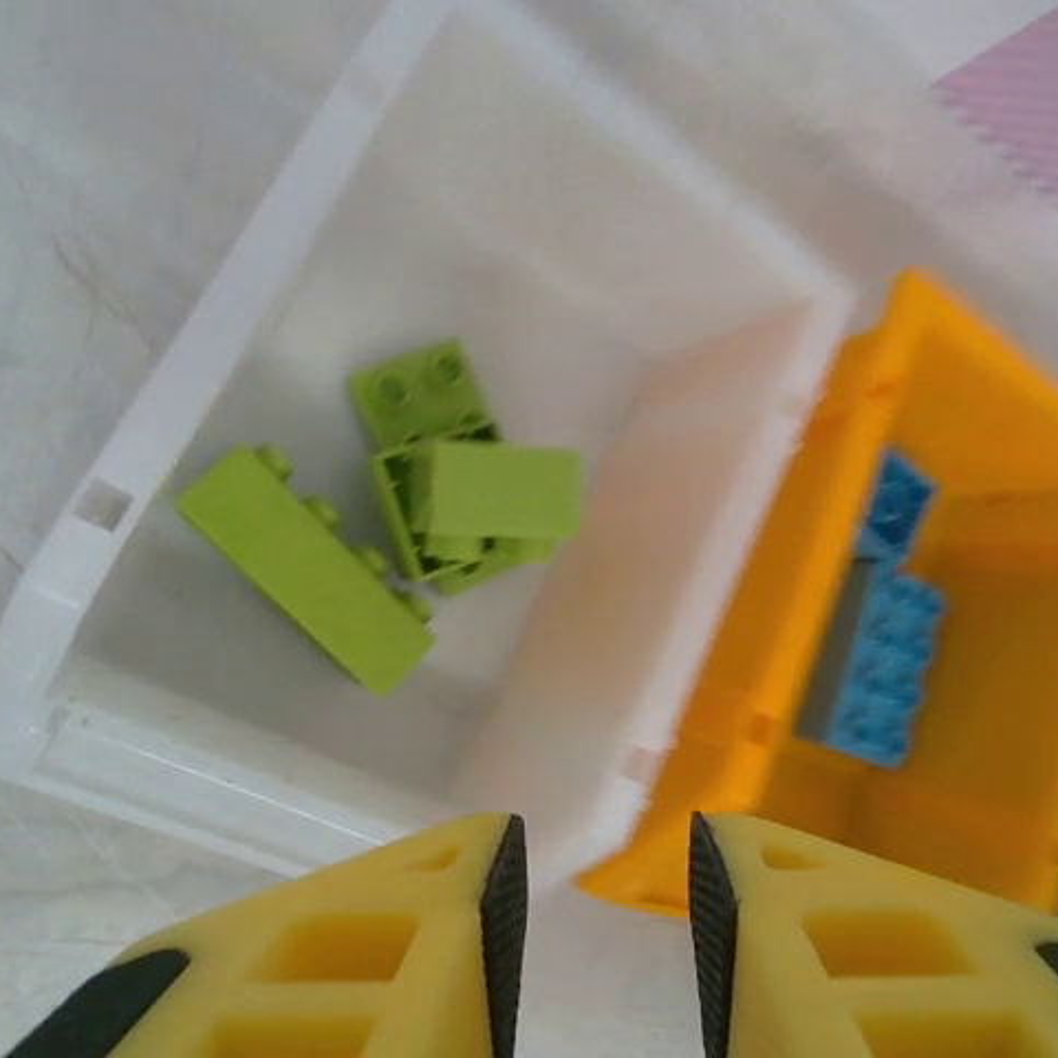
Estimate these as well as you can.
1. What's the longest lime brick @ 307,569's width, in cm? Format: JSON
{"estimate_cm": 2}
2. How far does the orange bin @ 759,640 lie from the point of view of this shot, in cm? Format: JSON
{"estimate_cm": 20}
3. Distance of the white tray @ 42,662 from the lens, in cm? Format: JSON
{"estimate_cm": 15}
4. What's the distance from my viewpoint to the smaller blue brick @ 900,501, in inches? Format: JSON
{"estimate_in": 11}
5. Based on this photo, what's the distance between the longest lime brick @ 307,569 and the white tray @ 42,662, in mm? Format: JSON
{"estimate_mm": 58}
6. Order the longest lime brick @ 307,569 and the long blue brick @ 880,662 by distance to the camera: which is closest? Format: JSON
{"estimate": "longest lime brick"}
